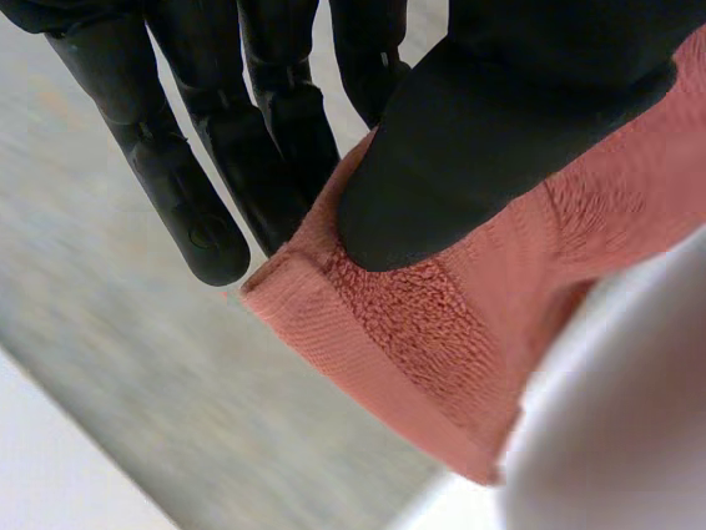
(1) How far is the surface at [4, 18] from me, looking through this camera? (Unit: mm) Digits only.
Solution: 562
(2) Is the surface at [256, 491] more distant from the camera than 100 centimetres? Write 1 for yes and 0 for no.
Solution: 0
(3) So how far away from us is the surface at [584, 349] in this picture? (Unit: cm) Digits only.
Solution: 53.4
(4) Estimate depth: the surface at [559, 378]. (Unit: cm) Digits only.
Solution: 53.4
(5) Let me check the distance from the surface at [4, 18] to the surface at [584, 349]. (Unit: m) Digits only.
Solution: 0.757
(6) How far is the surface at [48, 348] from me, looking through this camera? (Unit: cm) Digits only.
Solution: 52.7
